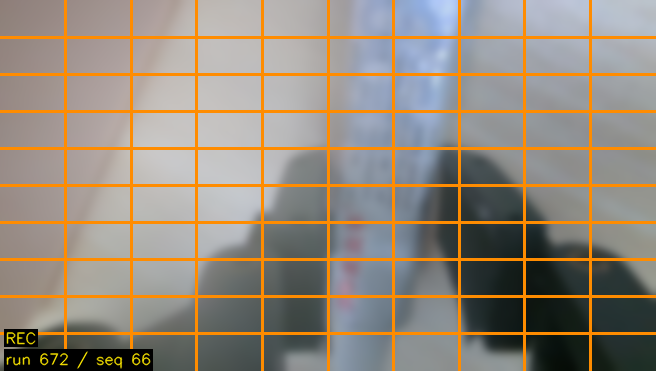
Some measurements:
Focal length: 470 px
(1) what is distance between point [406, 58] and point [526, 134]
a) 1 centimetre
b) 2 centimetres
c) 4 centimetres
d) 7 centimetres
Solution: c) 4 centimetres
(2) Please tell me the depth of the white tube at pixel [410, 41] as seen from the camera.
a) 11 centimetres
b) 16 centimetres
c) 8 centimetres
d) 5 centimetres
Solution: c) 8 centimetres
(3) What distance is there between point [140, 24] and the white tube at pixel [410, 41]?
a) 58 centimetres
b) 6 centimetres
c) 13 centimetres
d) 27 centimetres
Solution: b) 6 centimetres
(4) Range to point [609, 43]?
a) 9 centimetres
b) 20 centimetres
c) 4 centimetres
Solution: a) 9 centimetres
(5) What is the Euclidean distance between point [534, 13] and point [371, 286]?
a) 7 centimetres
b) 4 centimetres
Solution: a) 7 centimetres
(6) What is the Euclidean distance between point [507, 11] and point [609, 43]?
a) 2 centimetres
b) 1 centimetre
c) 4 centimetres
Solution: a) 2 centimetres
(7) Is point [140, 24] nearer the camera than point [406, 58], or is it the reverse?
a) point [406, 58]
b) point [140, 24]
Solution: a) point [406, 58]
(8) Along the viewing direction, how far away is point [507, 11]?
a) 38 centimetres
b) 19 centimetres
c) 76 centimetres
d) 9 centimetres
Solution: d) 9 centimetres
